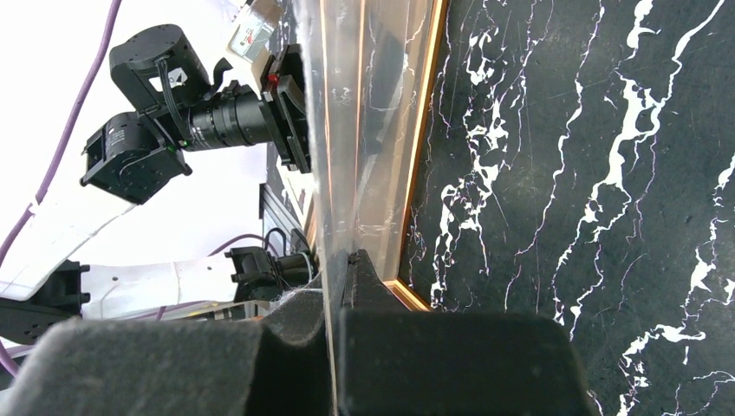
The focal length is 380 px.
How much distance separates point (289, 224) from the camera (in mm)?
772

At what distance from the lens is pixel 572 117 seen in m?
0.251

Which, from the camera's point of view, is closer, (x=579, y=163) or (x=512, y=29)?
(x=579, y=163)

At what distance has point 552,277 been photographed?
10.90 inches

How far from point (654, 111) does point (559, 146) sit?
0.195 feet

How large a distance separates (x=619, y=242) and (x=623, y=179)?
3.9 cm

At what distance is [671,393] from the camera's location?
21.9cm

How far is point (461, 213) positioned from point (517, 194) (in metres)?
0.065

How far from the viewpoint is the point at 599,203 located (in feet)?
0.795

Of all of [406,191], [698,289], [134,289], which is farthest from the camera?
[134,289]

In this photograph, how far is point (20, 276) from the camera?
1.283 ft

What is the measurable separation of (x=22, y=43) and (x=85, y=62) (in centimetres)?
7.8

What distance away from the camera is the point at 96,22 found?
2.042ft

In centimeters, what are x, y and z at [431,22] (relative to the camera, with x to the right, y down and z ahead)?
(5.9, -17.6, 34.8)

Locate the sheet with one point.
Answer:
(347,130)

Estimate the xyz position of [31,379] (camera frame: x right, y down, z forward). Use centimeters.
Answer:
(-2.7, 1.3, 3.0)

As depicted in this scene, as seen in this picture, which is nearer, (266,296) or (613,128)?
(613,128)

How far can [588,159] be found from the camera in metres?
0.246
